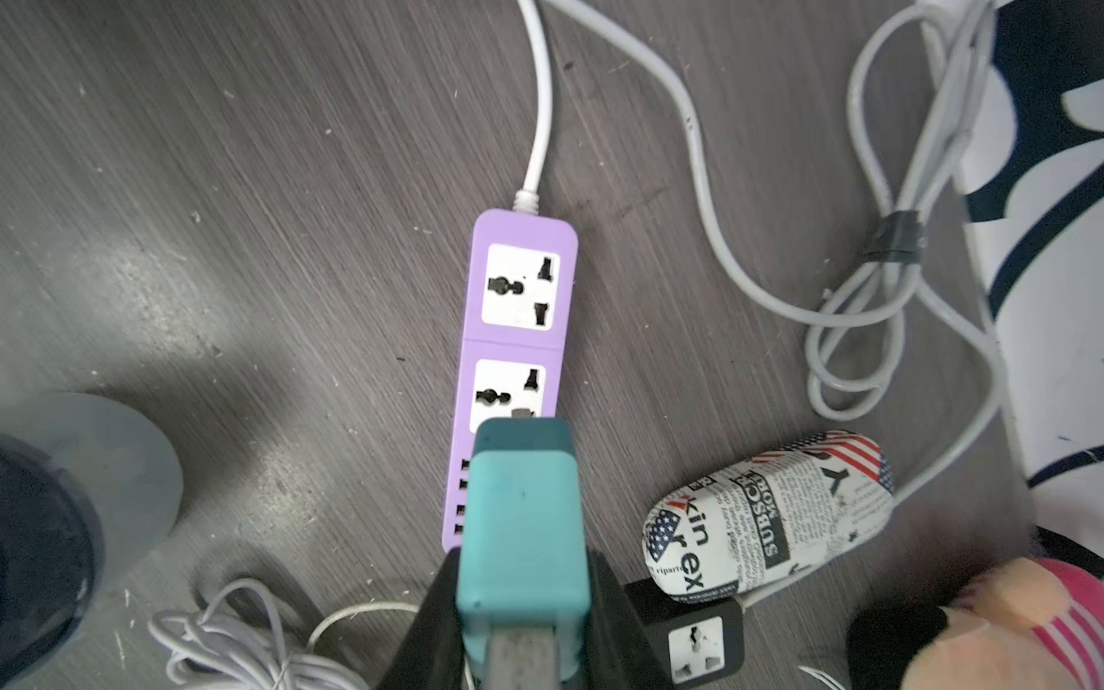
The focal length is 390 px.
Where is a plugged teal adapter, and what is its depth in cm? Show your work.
Location: (523, 585)
Opposite edges: (461, 549), (585, 549)
Apparent size = 585 - 461 = 124 px
True size ≈ 2.7 cm
Distance from the camera = focal length * true size / apparent size = 390 * 2.7 / 124 = 8.5 cm
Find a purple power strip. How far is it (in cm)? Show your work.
Location: (523, 248)
Opposite edges: (457, 378), (558, 389)
Apparent size = sqrt((558 - 457)^2 + (389 - 378)^2) = 102 px
True size ≈ 4.7 cm
Distance from the camera = focal length * true size / apparent size = 390 * 4.7 / 102 = 18.0 cm
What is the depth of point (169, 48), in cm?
16.7
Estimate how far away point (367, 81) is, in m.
0.181
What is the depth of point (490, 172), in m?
0.196
